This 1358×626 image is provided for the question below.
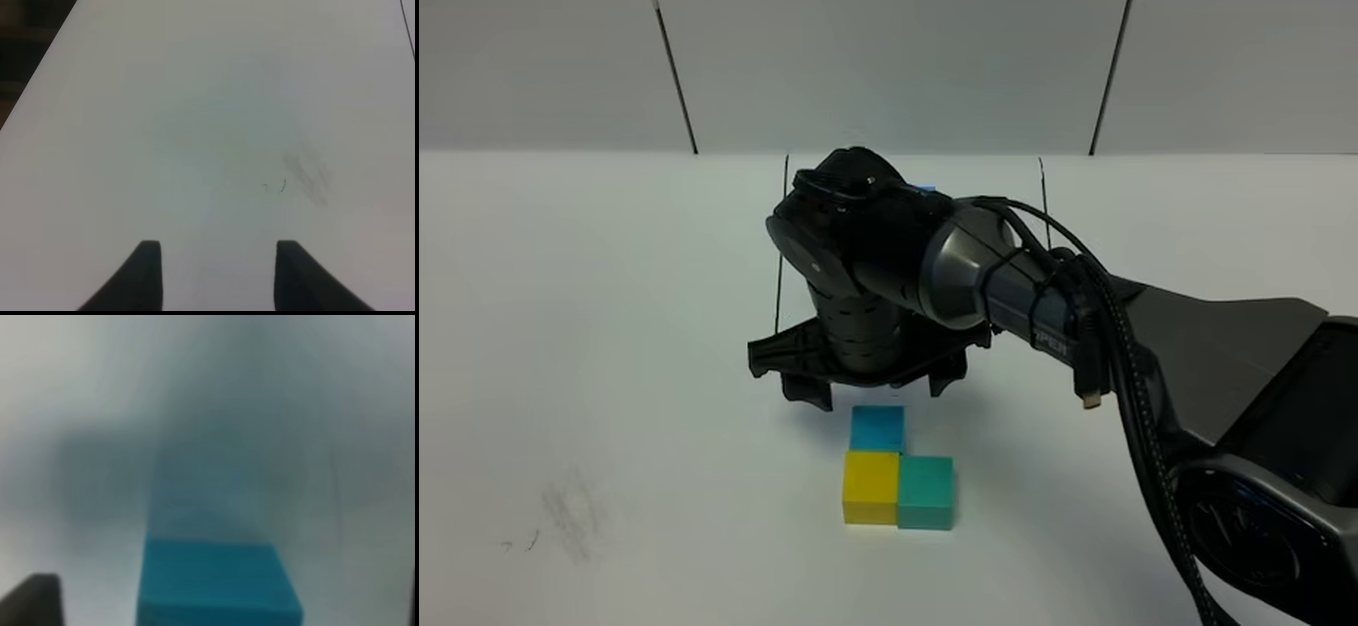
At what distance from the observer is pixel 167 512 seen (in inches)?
6.28

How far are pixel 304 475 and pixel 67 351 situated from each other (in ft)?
0.235

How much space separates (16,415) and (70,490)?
2.5cm

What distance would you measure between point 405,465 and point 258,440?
41mm

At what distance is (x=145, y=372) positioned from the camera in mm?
149

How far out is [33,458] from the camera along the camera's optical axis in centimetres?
15.4

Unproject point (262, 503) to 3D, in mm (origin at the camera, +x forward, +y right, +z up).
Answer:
(158, 16, -9)

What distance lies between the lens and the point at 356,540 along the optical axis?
0.158m

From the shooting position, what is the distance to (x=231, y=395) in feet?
0.490

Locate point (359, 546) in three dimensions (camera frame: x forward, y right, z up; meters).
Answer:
(0.158, 0.043, -0.021)

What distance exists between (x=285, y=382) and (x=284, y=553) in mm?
49

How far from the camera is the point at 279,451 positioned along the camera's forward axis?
0.504ft

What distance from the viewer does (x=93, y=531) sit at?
16.0 centimetres

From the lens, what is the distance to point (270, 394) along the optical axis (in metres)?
0.148

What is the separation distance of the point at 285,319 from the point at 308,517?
0.179ft

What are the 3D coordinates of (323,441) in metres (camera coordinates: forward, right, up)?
(0.151, 0.031, 0.008)

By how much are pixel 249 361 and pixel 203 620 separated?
2.65 inches

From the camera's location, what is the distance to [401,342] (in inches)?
5.71
